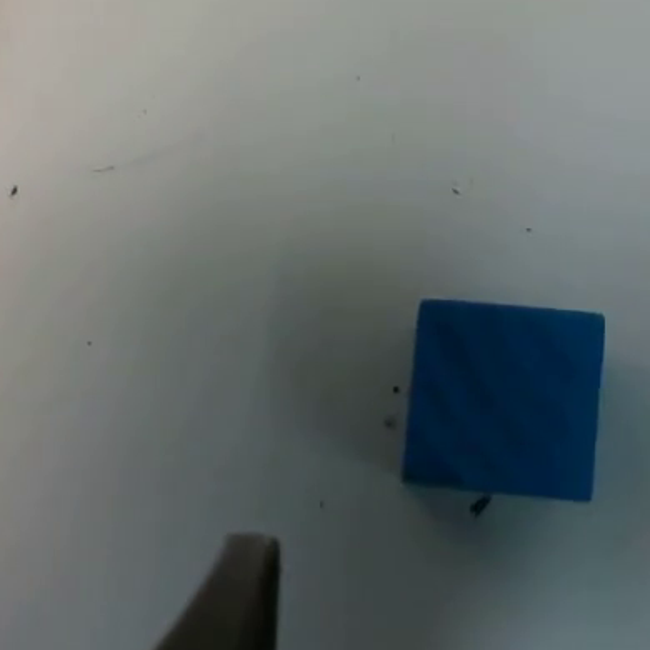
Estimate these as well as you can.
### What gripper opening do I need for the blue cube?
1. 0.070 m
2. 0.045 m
2

